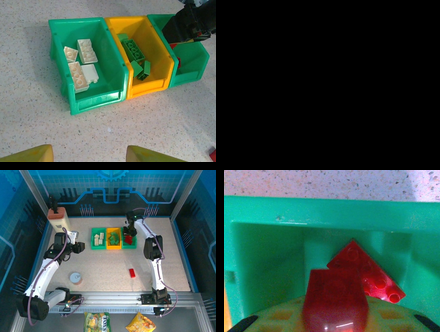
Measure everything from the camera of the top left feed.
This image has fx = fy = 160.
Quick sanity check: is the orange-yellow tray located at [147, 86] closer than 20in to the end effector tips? yes
